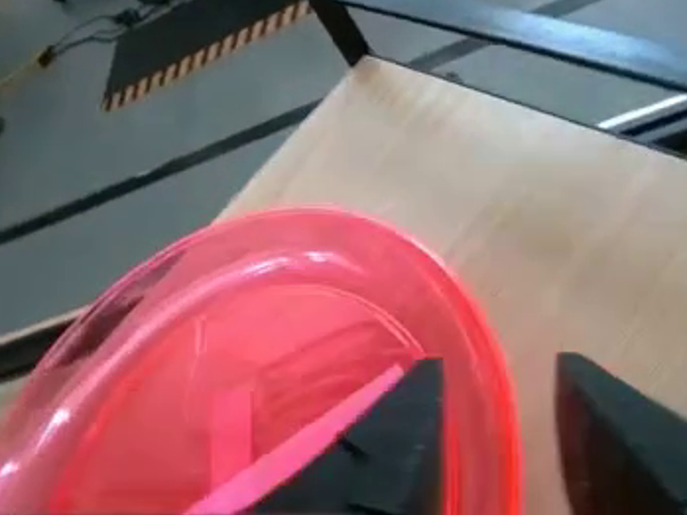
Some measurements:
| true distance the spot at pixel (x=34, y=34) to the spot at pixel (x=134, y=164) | 1.76 meters |
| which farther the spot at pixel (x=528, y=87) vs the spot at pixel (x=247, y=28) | The spot at pixel (x=247, y=28) |
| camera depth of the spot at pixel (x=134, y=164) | 2.49 meters |
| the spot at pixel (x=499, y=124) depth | 0.19 meters |
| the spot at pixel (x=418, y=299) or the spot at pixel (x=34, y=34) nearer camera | The spot at pixel (x=418, y=299) |
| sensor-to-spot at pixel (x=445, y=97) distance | 0.20 meters |
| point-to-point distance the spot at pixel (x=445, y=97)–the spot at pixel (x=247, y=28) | 2.62 meters |
